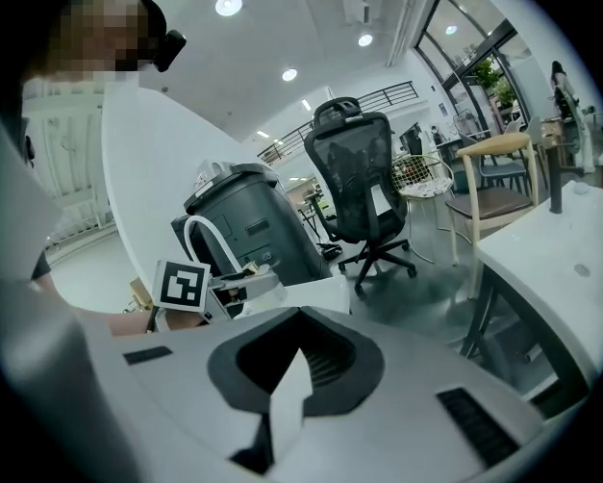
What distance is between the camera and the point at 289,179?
4820 millimetres

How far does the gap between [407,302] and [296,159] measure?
201.86 inches

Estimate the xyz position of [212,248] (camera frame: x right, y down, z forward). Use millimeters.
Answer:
(-559, 48, 826)

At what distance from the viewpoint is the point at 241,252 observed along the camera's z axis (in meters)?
0.76

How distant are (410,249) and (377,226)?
2.191 ft

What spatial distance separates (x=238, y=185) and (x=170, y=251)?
1.582 ft

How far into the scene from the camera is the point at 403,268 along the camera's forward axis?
952 mm

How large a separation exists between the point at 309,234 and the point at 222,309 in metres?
0.91

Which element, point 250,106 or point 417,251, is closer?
point 417,251

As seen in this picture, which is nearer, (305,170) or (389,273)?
(389,273)

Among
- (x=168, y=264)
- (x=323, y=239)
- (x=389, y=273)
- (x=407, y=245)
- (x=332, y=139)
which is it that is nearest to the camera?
(x=168, y=264)

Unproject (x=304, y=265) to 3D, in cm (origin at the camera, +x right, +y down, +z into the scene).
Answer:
(1.6, 13.3, 81.1)

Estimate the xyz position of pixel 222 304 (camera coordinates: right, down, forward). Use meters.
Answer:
(-0.118, 0.096, 0.195)

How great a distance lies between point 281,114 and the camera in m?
4.37

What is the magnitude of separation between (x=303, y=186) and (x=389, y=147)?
413.4 cm

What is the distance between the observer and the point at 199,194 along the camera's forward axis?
0.63m

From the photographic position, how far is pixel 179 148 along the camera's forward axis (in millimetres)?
1487

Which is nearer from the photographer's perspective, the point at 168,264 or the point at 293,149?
the point at 168,264

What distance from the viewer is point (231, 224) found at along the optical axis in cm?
72.0

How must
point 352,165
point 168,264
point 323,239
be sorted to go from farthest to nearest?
point 323,239 > point 352,165 > point 168,264

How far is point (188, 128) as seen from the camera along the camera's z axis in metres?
1.67

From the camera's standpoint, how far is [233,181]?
66.3 cm

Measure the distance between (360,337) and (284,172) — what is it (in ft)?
17.60
